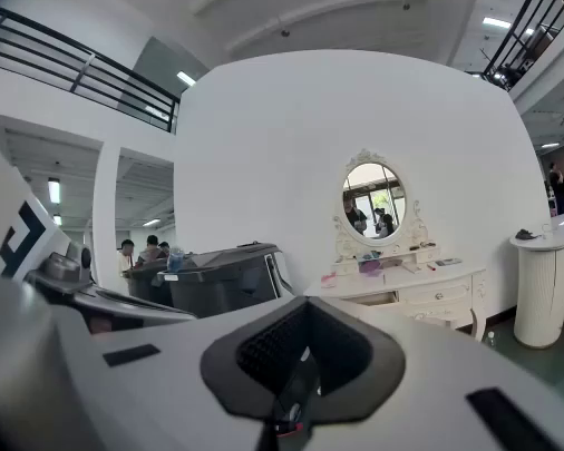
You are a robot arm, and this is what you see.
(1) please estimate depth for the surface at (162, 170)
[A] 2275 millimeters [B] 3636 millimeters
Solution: [A]
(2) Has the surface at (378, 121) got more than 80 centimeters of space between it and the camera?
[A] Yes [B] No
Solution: [A]
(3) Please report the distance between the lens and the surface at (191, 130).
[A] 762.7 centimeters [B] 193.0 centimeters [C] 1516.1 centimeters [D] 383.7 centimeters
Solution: [B]
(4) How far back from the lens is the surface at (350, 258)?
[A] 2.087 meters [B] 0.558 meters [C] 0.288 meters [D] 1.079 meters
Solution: [D]
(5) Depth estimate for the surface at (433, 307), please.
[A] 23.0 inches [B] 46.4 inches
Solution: [A]
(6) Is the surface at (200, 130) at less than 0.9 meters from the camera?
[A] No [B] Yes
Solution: [A]
